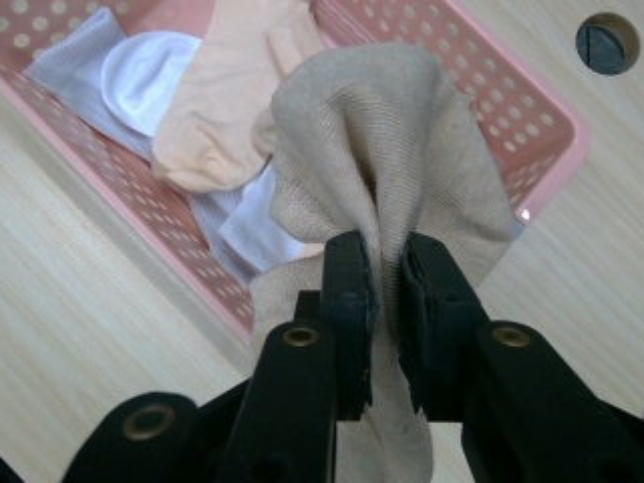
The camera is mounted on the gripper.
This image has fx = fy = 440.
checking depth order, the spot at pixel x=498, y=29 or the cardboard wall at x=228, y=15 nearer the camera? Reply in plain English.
I can't find the cardboard wall in this picture.
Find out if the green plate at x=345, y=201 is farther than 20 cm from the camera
I don't see the green plate anywhere in the frame.
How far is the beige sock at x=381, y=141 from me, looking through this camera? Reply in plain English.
Its depth is about 10.4 cm.
